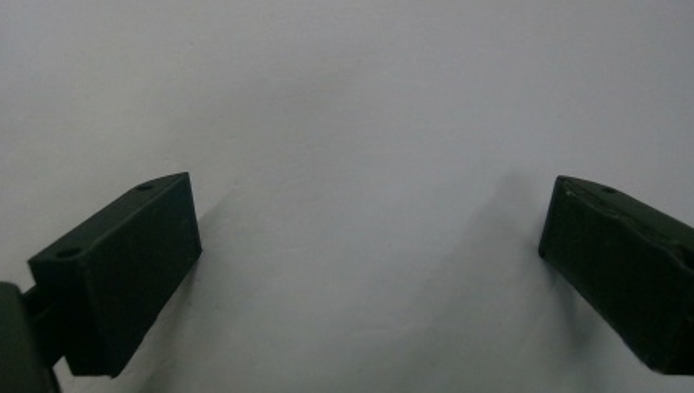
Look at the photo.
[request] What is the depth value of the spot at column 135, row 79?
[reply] 11.9 centimetres
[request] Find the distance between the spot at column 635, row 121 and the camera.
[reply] 11.8 centimetres
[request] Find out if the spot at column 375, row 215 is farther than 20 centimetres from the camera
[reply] Nope
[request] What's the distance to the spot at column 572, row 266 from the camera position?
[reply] 7.7 centimetres
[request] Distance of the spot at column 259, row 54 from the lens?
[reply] 12.5 centimetres
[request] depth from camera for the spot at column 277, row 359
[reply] 8.5 centimetres
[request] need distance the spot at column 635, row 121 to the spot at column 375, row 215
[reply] 9.5 centimetres
